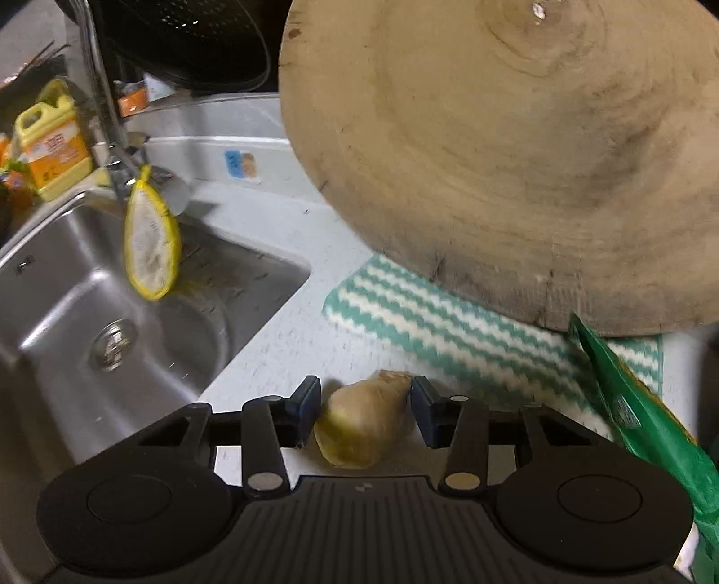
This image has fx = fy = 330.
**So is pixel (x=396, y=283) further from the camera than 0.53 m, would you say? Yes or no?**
no

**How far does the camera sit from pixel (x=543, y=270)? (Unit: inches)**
6.4 in

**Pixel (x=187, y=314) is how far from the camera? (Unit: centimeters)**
27.4 cm

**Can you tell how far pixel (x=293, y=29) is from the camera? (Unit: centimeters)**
18.8 cm

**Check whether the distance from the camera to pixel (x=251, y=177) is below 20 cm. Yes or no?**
no

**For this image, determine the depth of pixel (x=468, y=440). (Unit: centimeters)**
7.3 cm

